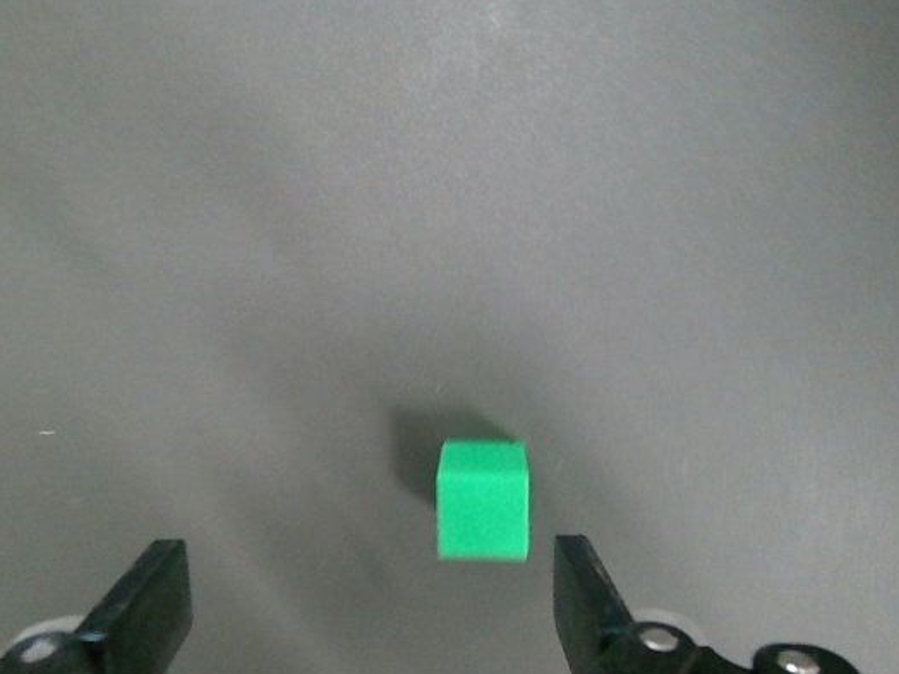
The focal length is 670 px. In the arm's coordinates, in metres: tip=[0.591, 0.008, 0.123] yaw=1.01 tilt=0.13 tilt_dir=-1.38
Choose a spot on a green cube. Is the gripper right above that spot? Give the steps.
Green cube: pixel (484, 472)
Spot straight below the gripper: (417, 432)
Offset right in the picture ≈ 0.028 m
Offset up in the picture ≈ -0.006 m
Picture right, in the arm's axes = (cos(yaw), sin(yaw)) = (cos(1.01), sin(1.01)) = (0.532, 0.847)
Picture up, in the arm's axes = (-sin(yaw), cos(yaw)) = (-0.847, 0.532)
Move = offset right * picture right + offset up * picture up = 0.028 * (0.532, 0.847) + (-0.006) * (-0.847, 0.532) = (0.020, 0.021) m
New position = tip + move = (0.591, 0.008) + (0.020, 0.021) = (0.611, 0.029) m
Distance to move = sqrt(0.020^2 + 0.021^2) = 0.029 m
Lined up (within 0.02 m)? 0.029 >= 0.02, so no
